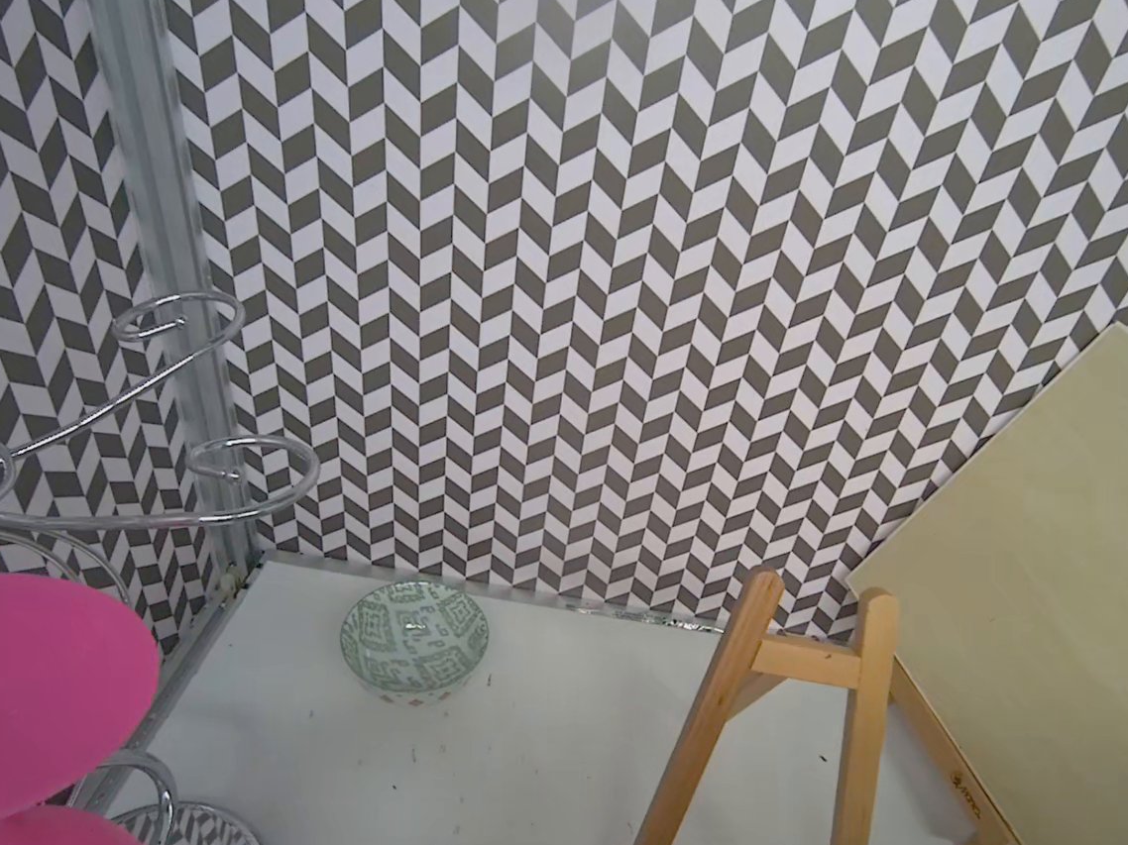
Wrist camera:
1. Let's figure out how wide the patterned bowl located at 412,638 is.
A. 7.3cm
B. 11.8cm
B
2. So how far away from us is the patterned bowl located at 412,638 in this picture?
A. 351.3cm
B. 196.1cm
C. 61.1cm
D. 109.4cm
C
